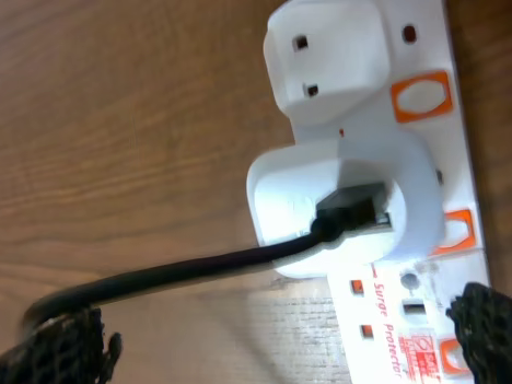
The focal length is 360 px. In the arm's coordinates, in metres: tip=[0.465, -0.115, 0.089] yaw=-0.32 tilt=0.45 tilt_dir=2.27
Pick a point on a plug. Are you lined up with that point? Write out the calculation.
Plug: at (326, 49)
Where the gripper would land: (310, 266)
Gap right in the image ~ -0.001 m
Gap up in the image ~ 0.081 m
Image right, in the arm's axes = (cos(yaw), sin(yaw)) = (cos(-0.32), sin(-0.32)) = (0.949, -0.315)
Image up, in the arm's axes = (-sin(yaw), cos(yaw)) = (0.315, 0.949)
Move = gap right * image right + gap up * image up = -0.001 * (0.949, -0.315) + 0.081 * (0.315, 0.949) = (0.025, 0.077) m
Target = tip + move = (0.465, -0.115) + (0.025, 0.077) = (0.490, -0.038) m
Length of the move = sqrt(0.025**2 + 0.077**2) = 0.081 m
Lined up (within 0.02 m)? 0.081 >= 0.02, so no
